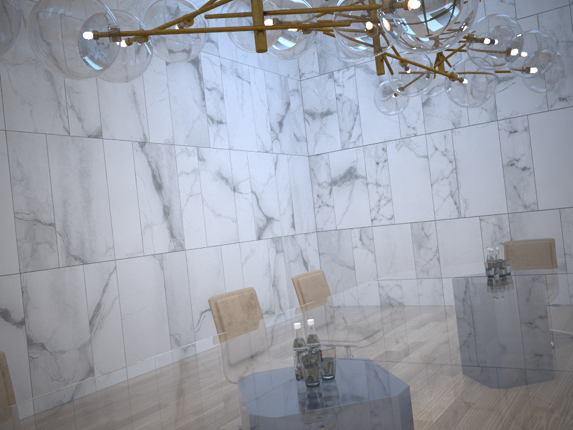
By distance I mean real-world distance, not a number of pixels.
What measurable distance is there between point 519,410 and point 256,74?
7.00 metres

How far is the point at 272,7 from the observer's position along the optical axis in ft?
7.52

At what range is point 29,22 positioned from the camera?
1.69 m

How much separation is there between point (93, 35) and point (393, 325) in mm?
1976

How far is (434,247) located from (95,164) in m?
4.75

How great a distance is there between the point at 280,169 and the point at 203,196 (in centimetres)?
178

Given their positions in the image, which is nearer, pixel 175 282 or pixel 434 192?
pixel 175 282

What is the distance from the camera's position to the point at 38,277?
4852 mm

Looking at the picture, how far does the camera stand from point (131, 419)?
1.79 meters

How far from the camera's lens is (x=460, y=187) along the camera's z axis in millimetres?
7502

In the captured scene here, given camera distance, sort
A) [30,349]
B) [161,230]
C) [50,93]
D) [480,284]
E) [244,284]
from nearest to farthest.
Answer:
[480,284]
[30,349]
[50,93]
[161,230]
[244,284]

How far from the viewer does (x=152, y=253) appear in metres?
5.96

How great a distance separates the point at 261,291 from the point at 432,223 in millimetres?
2628

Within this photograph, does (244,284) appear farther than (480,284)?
Yes

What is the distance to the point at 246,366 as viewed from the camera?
2.30m

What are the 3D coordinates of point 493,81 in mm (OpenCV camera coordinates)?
(1150, -742, 2984)

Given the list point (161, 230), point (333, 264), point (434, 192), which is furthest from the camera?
point (333, 264)

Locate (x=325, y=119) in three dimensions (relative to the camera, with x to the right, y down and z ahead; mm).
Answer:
(626, -1539, 8662)

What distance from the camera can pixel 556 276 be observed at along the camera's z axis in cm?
390

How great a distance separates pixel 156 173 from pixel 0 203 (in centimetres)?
181

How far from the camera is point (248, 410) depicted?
5.73ft

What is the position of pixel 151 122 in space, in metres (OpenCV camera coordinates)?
(-1.52, -1.05, 6.15)

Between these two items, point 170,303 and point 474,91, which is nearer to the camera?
point 474,91
